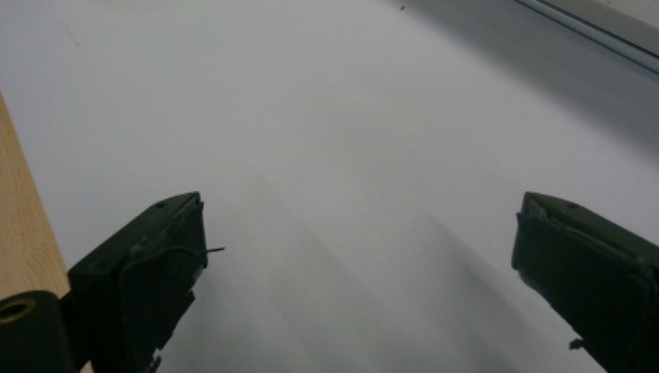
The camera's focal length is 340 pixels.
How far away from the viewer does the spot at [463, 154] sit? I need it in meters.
0.138 meters
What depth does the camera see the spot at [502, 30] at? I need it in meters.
0.169 meters
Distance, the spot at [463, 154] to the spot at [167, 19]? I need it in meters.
0.180 meters
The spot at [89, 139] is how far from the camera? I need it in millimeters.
156 millimeters
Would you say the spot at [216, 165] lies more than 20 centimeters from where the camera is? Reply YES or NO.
NO
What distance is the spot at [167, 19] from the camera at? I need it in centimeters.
19.4 centimeters
